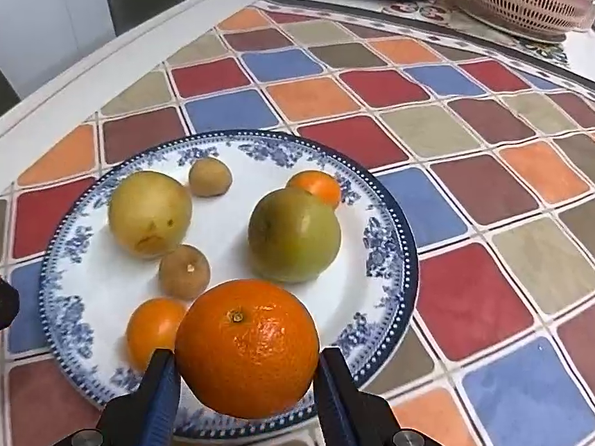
gripper opening for the large orange = 3.8 cm
depth at the large orange = 10.2 cm
